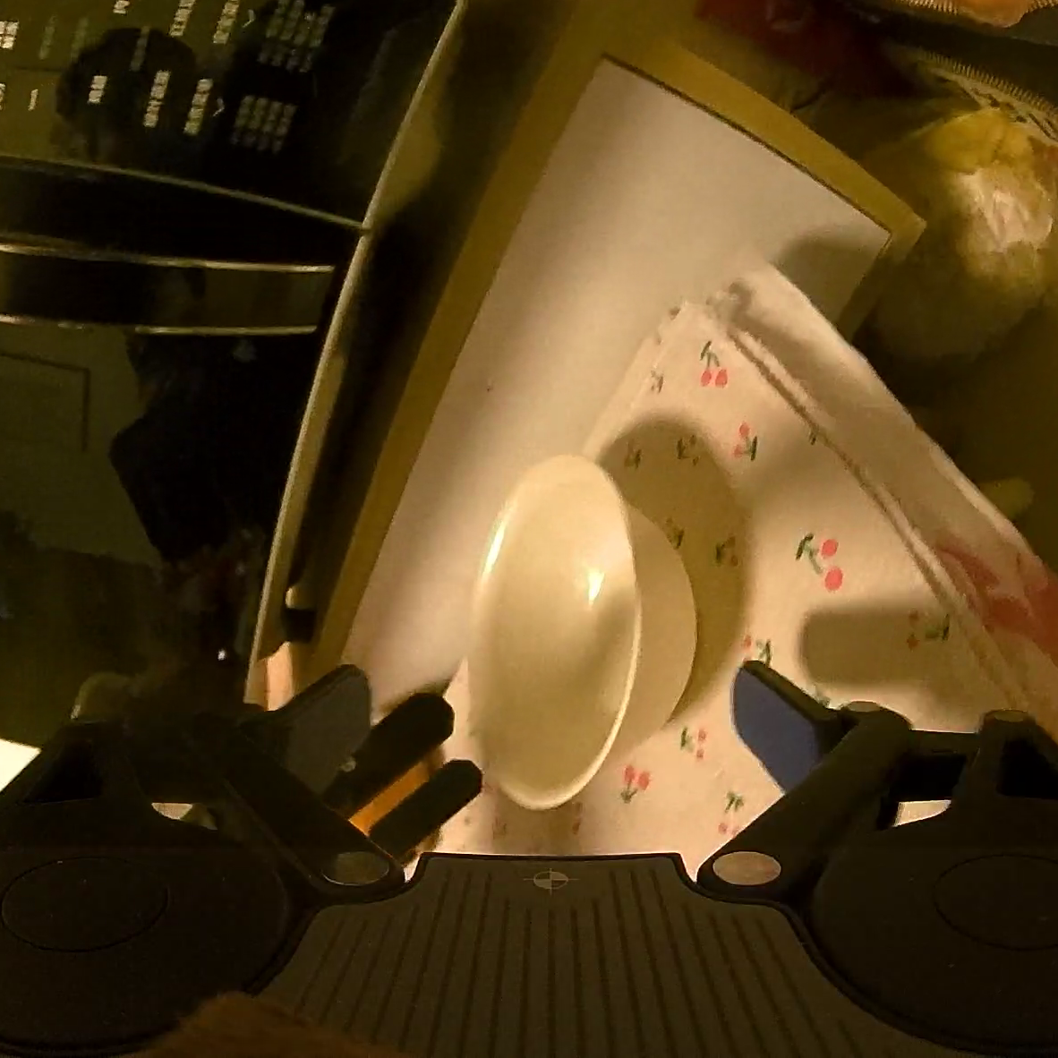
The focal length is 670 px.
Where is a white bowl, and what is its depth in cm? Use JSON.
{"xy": [583, 611], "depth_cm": 24.3}
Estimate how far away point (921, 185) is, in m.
0.329
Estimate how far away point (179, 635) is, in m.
0.267
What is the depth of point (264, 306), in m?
0.175
